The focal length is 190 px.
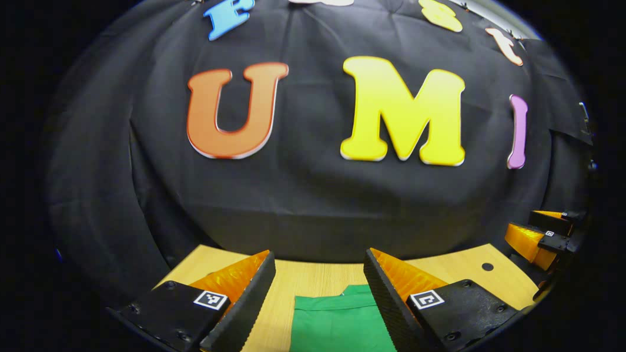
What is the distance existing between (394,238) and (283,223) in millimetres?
304

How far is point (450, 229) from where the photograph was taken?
416mm

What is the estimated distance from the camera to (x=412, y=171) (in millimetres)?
410

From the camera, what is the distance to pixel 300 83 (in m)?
0.41

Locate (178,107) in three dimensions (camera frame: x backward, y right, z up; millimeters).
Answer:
(-424, -408, 234)

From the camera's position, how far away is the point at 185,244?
1.678ft

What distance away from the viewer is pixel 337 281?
0.41 meters

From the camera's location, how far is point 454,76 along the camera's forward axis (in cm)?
34.3

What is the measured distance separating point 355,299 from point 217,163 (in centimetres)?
50.7

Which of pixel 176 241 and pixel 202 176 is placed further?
pixel 176 241

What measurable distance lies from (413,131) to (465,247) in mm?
496

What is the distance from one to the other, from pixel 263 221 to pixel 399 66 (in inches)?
23.10

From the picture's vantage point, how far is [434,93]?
0.37 m

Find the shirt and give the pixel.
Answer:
(340, 330)

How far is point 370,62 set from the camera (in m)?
0.38

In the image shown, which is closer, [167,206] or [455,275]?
[455,275]

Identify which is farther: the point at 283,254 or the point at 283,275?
the point at 283,254

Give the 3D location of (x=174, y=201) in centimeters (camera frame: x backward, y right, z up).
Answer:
(-46.7, -43.6, -8.9)
